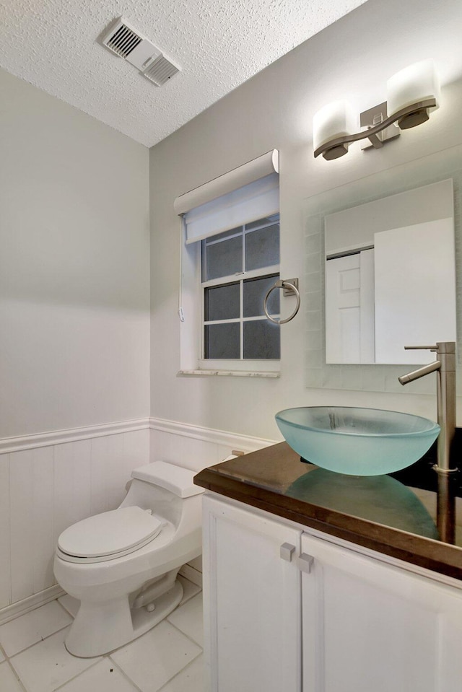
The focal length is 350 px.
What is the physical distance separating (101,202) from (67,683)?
2.15 meters

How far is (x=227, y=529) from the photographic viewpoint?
919mm

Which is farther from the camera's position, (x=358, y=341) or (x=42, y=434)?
(x=42, y=434)

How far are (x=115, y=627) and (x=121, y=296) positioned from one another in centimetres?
159

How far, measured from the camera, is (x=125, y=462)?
6.71 ft

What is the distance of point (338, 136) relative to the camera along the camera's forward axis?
1.20 m

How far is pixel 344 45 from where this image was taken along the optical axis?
1297 millimetres

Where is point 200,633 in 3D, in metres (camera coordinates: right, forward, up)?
(-0.13, 1.50, -1.24)

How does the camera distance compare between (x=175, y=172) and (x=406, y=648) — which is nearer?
(x=406, y=648)

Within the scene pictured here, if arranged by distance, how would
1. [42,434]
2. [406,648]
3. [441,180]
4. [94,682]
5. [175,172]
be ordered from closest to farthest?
1. [406,648]
2. [441,180]
3. [94,682]
4. [42,434]
5. [175,172]

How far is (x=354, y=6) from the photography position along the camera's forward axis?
1261mm

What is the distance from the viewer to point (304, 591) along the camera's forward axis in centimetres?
75

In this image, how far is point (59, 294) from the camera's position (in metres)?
1.79

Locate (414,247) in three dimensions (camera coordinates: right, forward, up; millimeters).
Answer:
(593, 1126, 317)

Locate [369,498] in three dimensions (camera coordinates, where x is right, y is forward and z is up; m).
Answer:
(0.31, 0.77, -0.34)

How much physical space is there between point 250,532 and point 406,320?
804mm

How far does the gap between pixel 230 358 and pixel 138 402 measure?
2.18 ft

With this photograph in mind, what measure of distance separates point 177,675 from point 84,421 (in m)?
1.16

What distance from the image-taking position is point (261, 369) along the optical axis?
5.70 ft

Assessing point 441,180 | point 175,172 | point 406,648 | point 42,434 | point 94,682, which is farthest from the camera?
point 175,172

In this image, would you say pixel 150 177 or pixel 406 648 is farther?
pixel 150 177

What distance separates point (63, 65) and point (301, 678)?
231 cm

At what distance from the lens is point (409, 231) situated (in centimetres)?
114
